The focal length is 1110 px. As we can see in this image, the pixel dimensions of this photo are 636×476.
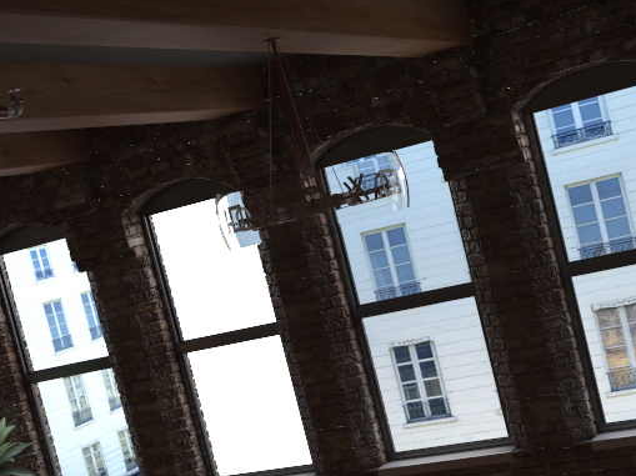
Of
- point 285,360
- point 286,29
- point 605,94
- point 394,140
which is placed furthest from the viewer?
point 285,360

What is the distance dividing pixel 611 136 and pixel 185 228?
3.09 metres

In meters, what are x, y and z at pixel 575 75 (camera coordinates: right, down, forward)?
(1.50, -0.95, 6.35)

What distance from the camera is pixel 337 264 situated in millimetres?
7267

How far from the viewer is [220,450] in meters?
7.97

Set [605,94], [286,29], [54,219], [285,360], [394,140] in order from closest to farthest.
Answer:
[286,29] < [605,94] < [394,140] < [285,360] < [54,219]

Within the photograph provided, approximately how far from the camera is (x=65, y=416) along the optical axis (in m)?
8.63

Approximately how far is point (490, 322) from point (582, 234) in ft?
2.58

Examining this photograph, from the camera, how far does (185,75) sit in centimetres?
647

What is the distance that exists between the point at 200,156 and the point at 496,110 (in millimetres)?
2099

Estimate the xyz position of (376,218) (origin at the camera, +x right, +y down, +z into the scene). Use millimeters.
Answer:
(381, -129, 7145)

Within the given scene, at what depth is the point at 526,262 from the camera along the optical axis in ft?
21.3

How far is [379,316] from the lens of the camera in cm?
720

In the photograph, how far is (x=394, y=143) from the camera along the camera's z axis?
697cm

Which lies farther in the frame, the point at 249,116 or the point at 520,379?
the point at 249,116

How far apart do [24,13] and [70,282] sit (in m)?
5.33

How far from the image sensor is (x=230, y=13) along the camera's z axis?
4.23 meters

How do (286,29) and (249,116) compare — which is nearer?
(286,29)

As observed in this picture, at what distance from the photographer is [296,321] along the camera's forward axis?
731 centimetres

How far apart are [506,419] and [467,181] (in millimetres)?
1524

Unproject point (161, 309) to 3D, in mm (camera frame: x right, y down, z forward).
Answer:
(-1098, 508, 8011)

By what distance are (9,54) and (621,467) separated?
4022mm

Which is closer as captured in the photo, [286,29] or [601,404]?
[286,29]
